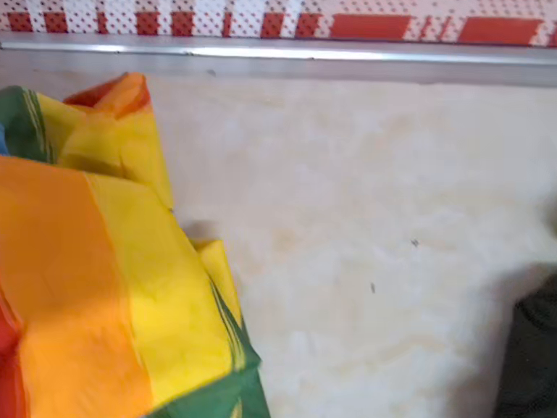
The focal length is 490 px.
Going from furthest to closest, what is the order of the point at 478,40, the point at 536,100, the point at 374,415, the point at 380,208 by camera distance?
the point at 478,40 > the point at 536,100 > the point at 380,208 > the point at 374,415

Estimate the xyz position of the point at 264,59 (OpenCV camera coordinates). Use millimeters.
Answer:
(-16, -117, 438)

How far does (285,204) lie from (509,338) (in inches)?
6.61

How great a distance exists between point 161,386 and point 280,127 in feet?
0.765

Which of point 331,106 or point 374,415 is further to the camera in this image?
point 331,106

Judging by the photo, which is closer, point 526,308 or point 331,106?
point 526,308

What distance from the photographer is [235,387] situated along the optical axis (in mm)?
262

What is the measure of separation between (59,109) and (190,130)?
0.117 metres

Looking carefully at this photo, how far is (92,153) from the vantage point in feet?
0.858

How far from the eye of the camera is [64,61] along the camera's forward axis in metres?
0.390

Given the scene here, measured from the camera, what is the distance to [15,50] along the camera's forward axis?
39.7 centimetres

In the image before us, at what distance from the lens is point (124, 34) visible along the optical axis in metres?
0.432

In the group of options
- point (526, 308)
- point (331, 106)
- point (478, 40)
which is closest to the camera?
point (526, 308)

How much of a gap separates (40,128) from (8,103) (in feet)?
0.077

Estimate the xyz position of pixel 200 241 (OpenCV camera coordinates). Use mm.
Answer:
(-57, 22, 347)

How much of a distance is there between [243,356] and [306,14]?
305 millimetres

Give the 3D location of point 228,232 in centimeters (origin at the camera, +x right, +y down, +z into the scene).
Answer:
(-3.8, 1.7, 35.7)

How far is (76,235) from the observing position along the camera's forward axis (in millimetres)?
217

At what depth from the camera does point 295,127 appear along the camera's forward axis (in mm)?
405

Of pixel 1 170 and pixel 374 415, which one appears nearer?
pixel 1 170

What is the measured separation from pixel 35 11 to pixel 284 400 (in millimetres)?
356

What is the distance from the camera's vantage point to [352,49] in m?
0.467

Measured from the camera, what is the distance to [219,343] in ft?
0.818
